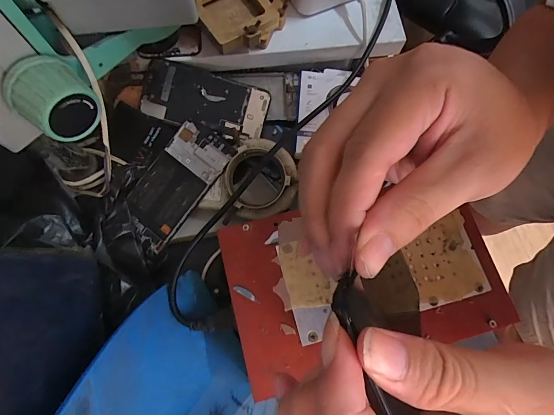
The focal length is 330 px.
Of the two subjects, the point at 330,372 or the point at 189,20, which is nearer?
the point at 330,372

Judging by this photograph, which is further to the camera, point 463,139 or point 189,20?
point 189,20

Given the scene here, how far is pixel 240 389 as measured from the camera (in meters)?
0.342

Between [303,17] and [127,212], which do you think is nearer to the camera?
[127,212]

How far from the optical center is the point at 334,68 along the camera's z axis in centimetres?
42.7

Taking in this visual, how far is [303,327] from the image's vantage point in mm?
253

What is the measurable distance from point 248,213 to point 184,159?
0.096 m

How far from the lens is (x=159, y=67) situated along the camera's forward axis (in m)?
0.379

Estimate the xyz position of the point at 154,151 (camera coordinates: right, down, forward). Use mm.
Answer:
(-146, -67, 389)

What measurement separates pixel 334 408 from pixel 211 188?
0.975 ft

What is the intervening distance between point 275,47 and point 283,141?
12.1cm

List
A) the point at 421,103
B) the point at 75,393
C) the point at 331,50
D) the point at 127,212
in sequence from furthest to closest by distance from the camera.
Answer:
the point at 331,50
the point at 127,212
the point at 75,393
the point at 421,103

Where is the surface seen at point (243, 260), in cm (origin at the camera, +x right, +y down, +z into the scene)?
(-3.3, 5.2, 32.1)

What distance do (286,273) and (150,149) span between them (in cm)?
23.6

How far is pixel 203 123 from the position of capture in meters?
0.387

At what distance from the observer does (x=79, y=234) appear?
352 mm

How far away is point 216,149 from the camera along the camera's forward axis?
0.371 meters

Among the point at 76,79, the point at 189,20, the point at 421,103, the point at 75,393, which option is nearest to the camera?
the point at 421,103

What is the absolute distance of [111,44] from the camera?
28.0 centimetres

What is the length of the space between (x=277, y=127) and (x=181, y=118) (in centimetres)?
11.7

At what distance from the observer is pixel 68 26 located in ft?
0.869

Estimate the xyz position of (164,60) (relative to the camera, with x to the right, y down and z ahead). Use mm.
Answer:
(-132, -173, 382)

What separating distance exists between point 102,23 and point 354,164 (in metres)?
0.254
